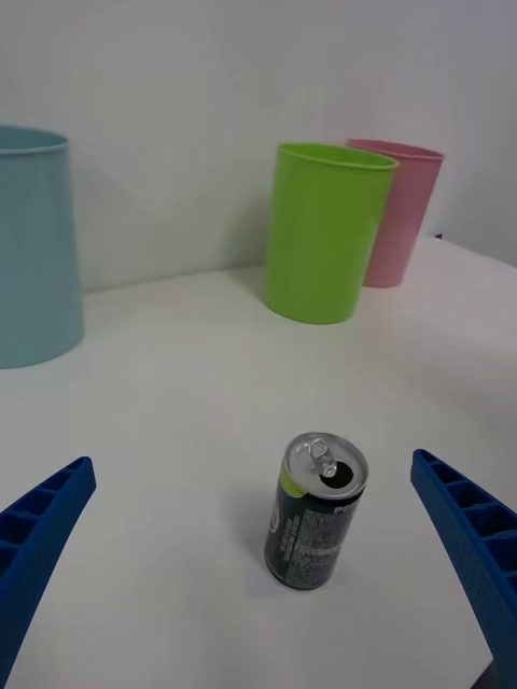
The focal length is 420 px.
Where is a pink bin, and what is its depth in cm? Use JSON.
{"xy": [411, 187], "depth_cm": 66.7}
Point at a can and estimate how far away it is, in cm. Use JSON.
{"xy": [318, 489], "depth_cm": 24.5}
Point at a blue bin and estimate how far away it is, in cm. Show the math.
Position in the image: (40, 293)
Edge pixels: (42, 131), (42, 361)
Size in the image = 361 − 131 = 230 px
Real size ≈ 25.7 cm
Depth = focal length × real size / size in the image = 420 × 25.7 / 230 = 46.9 cm
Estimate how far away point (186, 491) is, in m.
0.355
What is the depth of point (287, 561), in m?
0.281
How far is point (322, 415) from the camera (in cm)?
45.6
